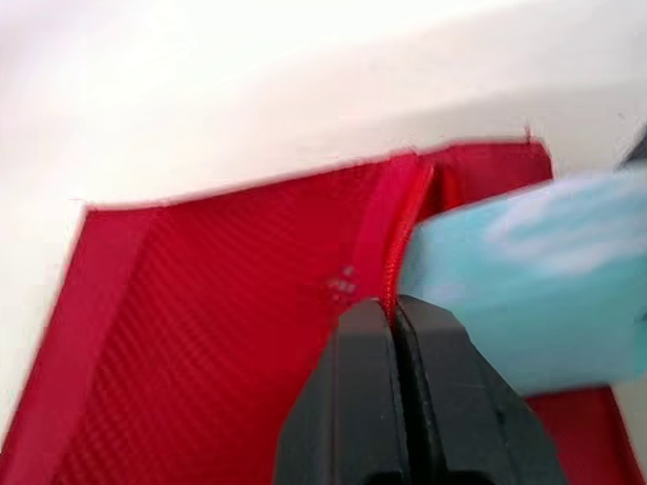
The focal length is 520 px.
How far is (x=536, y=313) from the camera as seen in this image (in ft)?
0.332

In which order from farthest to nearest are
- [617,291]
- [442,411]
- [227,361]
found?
[227,361] > [617,291] > [442,411]

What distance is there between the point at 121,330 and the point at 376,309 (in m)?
0.109

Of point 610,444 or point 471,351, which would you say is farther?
point 610,444

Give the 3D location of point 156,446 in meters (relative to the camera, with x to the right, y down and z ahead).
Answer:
(-0.046, 0.056, 0.141)

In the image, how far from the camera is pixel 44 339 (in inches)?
7.43

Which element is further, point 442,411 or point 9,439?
point 9,439

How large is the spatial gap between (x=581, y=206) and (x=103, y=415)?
0.140 m

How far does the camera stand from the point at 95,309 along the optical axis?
0.184m

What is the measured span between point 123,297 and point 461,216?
12.0 cm

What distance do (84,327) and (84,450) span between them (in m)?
0.047

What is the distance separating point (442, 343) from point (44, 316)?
176mm

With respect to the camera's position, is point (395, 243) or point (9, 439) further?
point (9, 439)

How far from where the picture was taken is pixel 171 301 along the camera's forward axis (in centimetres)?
17.2

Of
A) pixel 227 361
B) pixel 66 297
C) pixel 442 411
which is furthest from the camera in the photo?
pixel 66 297

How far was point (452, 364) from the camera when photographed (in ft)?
0.224

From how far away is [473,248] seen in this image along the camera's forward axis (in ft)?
0.363

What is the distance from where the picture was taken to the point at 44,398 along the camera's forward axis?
167mm

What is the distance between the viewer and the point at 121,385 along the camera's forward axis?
15.6 cm

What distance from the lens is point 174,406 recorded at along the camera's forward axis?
14.7cm

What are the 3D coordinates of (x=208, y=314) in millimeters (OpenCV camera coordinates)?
(-36, 23, 163)

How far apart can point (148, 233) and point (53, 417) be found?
7.1cm

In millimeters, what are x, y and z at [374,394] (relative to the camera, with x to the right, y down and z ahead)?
(7, 19, 64)
